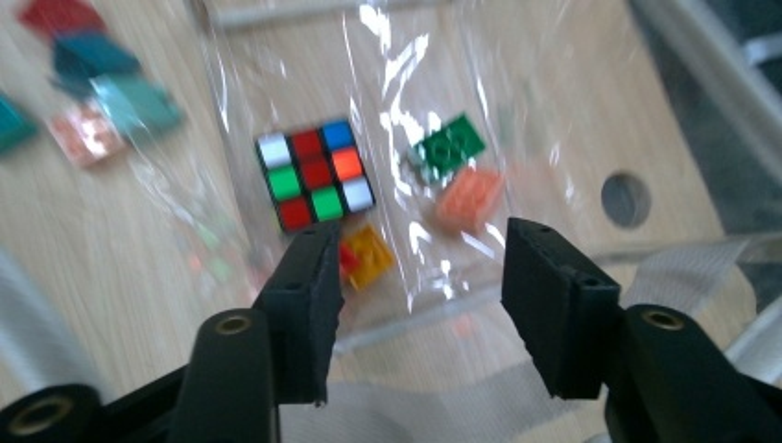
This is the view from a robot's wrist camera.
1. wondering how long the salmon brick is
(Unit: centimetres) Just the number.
5.5
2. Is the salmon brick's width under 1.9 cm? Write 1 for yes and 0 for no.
0
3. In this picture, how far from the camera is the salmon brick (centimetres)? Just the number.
29.0
